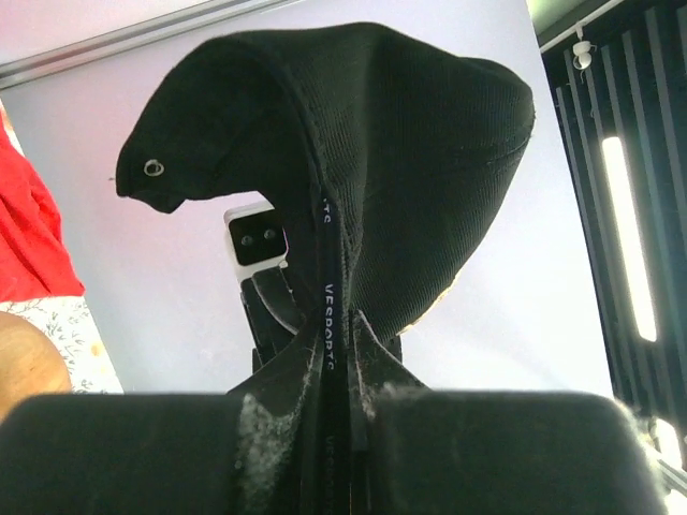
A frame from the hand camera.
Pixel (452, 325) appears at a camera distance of 86.4 cm.
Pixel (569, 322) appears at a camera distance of 88.4 cm.
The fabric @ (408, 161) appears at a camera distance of 16.4 cm.
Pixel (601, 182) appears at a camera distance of 252.6 cm.
